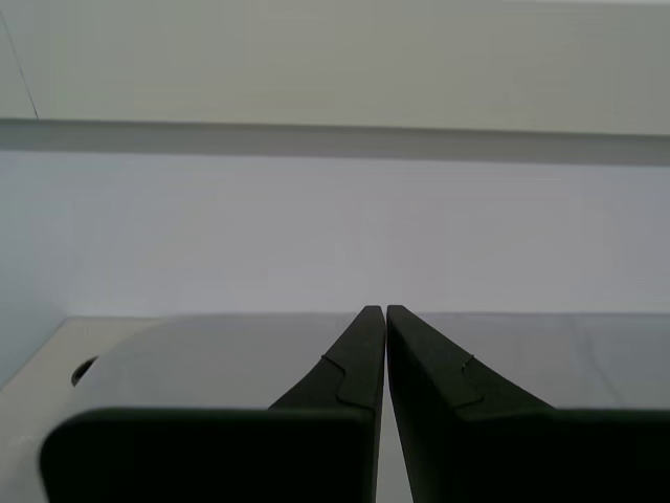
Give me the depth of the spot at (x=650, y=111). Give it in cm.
41.5 cm
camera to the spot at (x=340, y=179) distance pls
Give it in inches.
21.0 in
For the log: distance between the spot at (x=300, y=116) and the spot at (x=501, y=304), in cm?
41.9 cm
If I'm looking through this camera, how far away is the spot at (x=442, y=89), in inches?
15.7 in
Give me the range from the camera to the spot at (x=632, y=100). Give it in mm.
408 mm
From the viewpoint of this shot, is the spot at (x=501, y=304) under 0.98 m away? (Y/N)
Y
